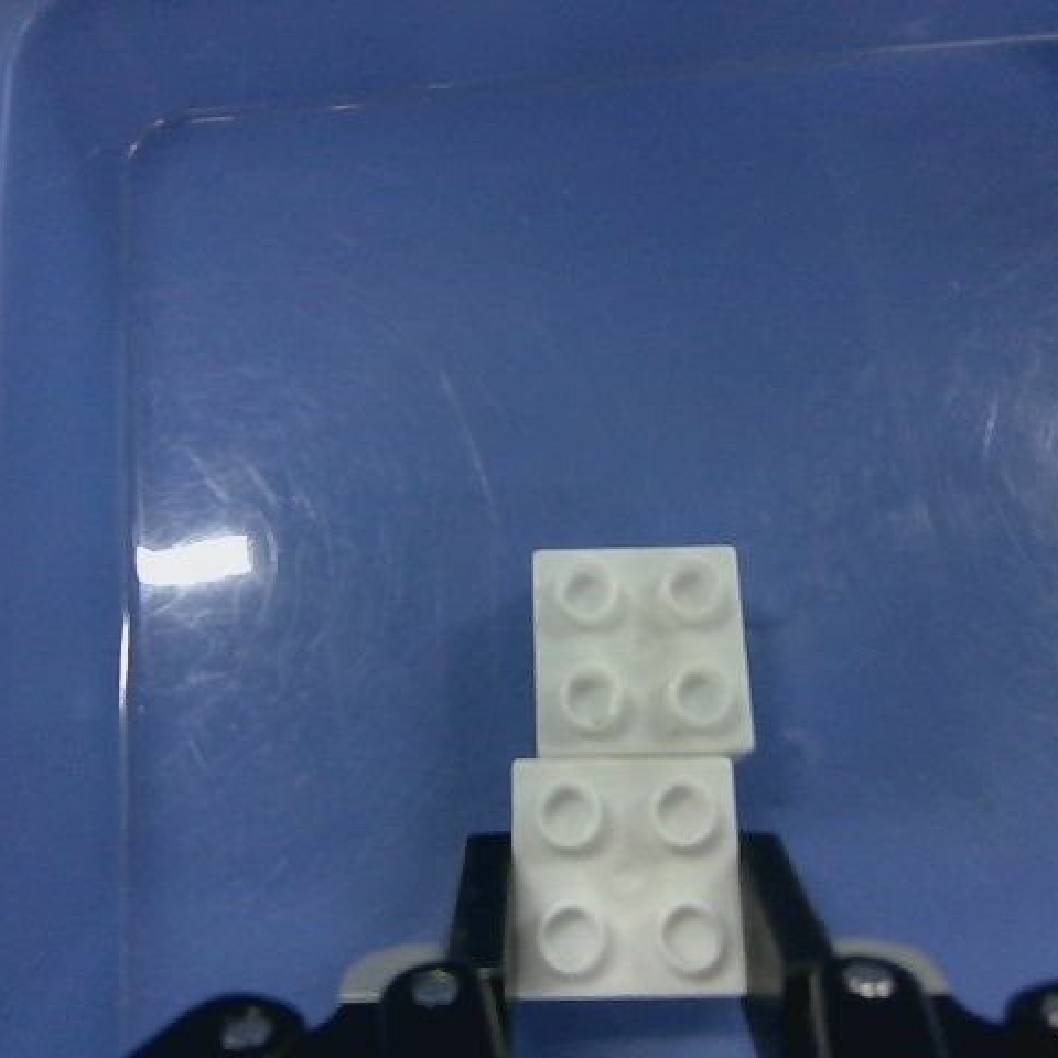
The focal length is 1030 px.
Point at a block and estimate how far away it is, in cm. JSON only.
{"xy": [638, 627], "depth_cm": 15.6}
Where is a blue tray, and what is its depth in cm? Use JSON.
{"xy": [318, 309], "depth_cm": 19.9}
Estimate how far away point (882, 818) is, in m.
0.166
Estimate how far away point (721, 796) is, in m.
0.146
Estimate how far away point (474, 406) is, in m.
0.192
